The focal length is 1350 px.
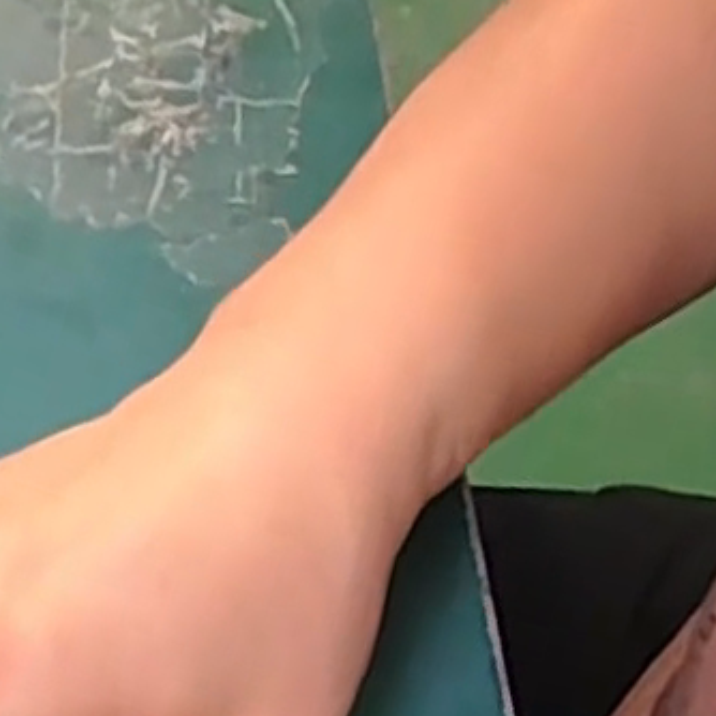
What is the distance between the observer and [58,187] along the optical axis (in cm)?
31.0

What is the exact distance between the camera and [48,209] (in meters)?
0.307

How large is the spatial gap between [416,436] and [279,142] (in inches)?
4.68

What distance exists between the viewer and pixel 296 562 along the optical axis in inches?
8.08

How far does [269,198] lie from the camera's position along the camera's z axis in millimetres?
312

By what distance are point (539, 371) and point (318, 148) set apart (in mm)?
95

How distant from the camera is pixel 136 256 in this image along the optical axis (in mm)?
302

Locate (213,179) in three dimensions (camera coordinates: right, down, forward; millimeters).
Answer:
(-34, -41, 314)

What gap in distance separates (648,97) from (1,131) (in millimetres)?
146

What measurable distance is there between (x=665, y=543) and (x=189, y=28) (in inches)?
10.90

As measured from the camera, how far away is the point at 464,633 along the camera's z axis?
25.6 cm

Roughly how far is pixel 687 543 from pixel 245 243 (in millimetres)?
269

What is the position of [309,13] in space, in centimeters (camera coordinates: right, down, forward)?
(-1.2, -8.4, 34.0)

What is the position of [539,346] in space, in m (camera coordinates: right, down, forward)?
(0.033, -0.002, 0.250)

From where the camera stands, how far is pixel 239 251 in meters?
0.304

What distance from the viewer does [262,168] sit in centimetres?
31.7

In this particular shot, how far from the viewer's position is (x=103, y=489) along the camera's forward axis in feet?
0.670
